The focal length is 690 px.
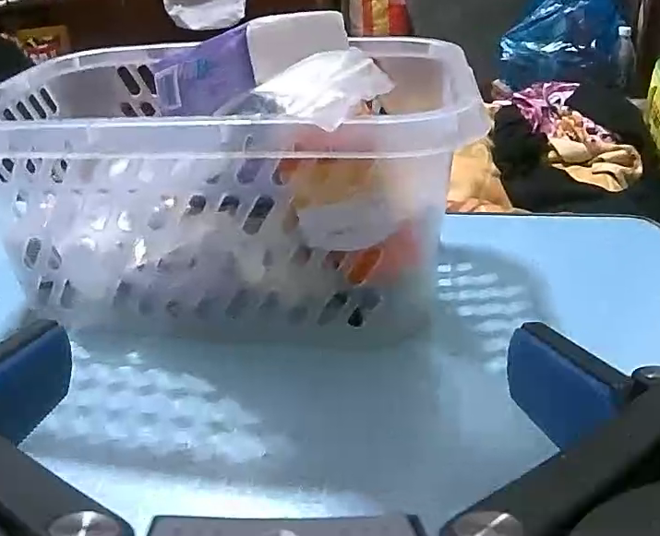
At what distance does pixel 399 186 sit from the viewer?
1.001ft

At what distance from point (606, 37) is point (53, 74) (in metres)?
1.408

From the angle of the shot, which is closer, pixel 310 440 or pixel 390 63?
pixel 310 440

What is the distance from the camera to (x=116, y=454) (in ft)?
0.949

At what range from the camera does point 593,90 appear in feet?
4.042

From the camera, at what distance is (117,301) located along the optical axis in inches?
14.20

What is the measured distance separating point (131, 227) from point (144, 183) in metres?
0.029

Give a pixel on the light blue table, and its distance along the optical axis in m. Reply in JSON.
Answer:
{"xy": [576, 286], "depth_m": 0.392}

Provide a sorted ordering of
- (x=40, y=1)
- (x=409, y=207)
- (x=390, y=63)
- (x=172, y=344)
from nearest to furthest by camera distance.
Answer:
(x=409, y=207)
(x=172, y=344)
(x=390, y=63)
(x=40, y=1)

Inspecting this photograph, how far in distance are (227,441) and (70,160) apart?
151 millimetres

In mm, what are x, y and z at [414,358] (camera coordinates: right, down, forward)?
(43, 46, 343)

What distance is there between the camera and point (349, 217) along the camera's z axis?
31.4 centimetres

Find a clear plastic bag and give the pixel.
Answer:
[326, 89]

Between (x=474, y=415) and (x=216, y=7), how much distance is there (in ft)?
7.722

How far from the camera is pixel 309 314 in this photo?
1.146 feet

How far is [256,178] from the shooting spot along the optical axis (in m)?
0.306

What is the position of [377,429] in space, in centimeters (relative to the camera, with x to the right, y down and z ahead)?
(2.1, 7.2, 30.0)

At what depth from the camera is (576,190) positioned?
1.056 meters

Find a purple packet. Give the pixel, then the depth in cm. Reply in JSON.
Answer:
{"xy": [206, 78], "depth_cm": 35.4}

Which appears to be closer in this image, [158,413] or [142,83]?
[158,413]
